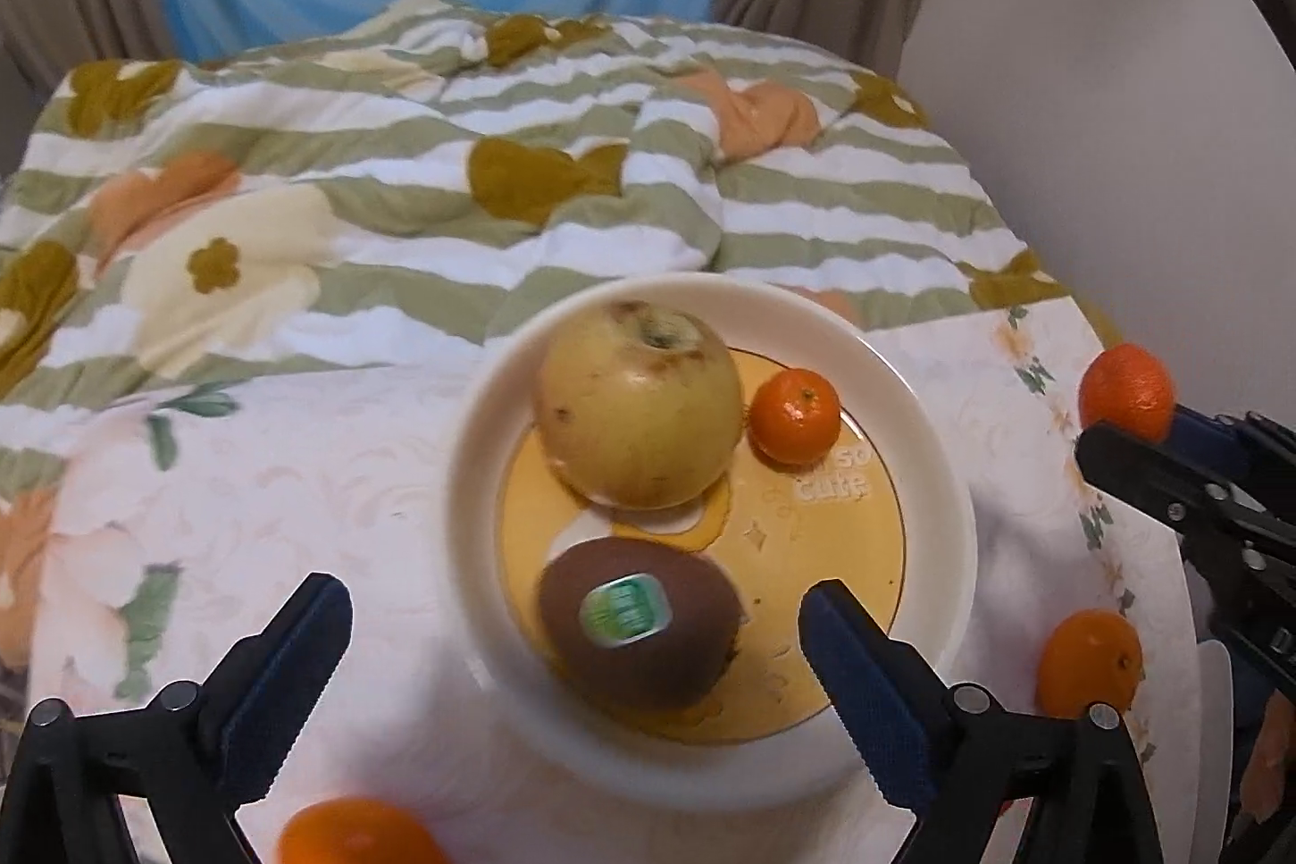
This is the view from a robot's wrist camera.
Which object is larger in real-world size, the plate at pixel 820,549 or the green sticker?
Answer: The plate.
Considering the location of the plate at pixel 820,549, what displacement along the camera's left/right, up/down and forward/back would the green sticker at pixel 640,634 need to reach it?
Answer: Right 3.1 inches / up 0.3 inches / forward 2.2 inches.
